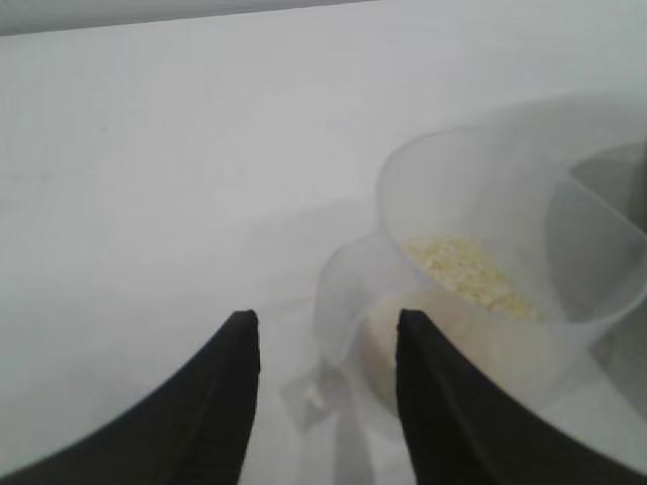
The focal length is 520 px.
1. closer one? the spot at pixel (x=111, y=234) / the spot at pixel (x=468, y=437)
The spot at pixel (x=468, y=437).
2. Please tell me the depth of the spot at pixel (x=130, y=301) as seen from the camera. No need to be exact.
20 cm.
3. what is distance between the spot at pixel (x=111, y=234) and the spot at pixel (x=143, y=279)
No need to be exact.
3 cm.
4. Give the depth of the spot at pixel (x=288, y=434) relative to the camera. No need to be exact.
17 cm.
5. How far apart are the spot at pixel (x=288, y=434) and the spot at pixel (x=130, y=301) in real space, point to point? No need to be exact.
8 cm.
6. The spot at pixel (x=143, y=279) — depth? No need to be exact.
20 cm.
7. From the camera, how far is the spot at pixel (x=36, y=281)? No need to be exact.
20 cm.
